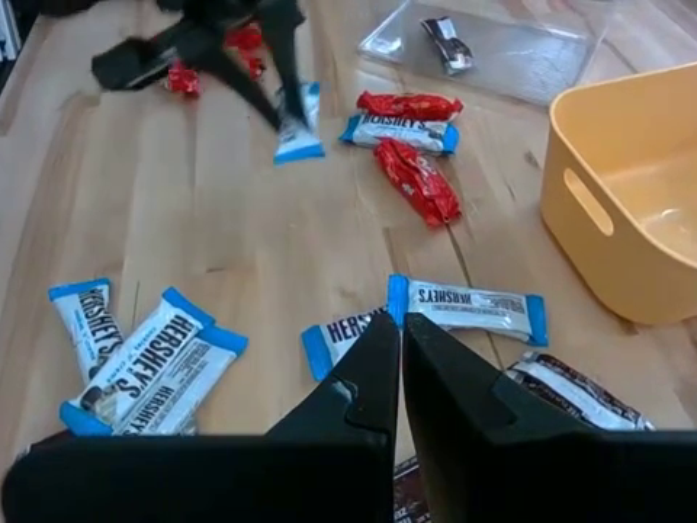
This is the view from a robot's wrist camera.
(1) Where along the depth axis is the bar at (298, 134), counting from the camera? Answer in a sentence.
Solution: The range from the camera to the bar at (298, 134) is 308mm.
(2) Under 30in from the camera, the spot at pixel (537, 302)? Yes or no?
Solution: yes
